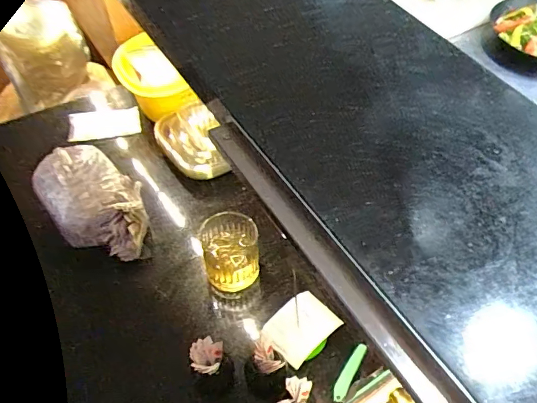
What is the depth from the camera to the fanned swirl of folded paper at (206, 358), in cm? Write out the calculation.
Edge pixels: (208, 335), (208, 375)
True size across the view ≈ 5.1 cm
Apparent size = 375 − 335 = 40 px
Focal length ≈ 450 px
Distance = focal length × true size / apparent size = 450 × 5.1 / 40 = 57.4 cm
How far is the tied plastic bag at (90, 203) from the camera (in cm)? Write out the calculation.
Edge pixels: (31, 185), (141, 185)
True size across the view ≈ 16.6 cm
Apparent size = 141 − 31 = 110 px
Distance = focal length × true size / apparent size = 450 × 16.6 / 110 = 67.9 cm
